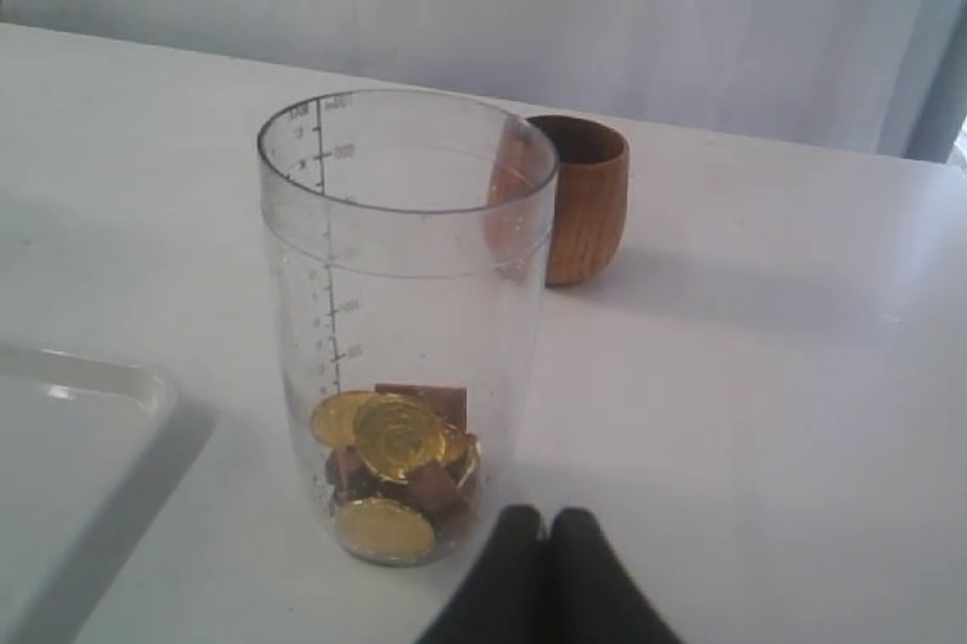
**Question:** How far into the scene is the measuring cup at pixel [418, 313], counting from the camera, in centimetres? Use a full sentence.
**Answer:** In this image, the depth of the measuring cup at pixel [418, 313] is roughly 23.4 centimetres.

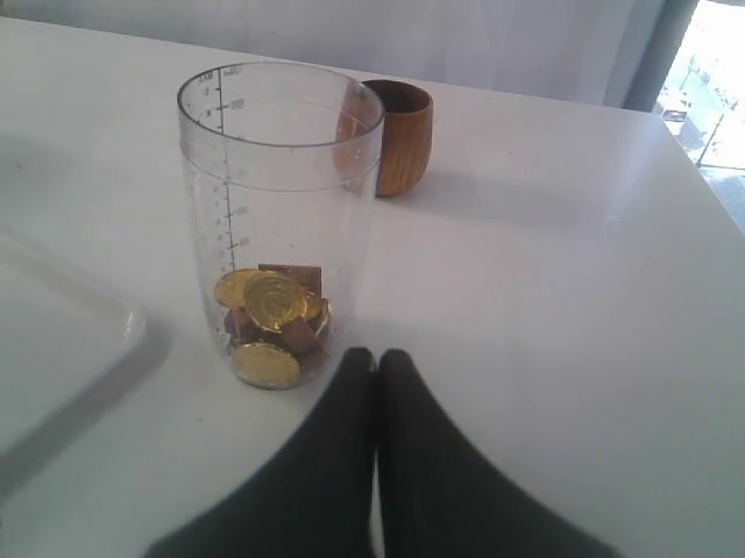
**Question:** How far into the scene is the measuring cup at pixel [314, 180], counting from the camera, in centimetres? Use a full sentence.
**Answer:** In this image, the depth of the measuring cup at pixel [314, 180] is roughly 22.7 centimetres.

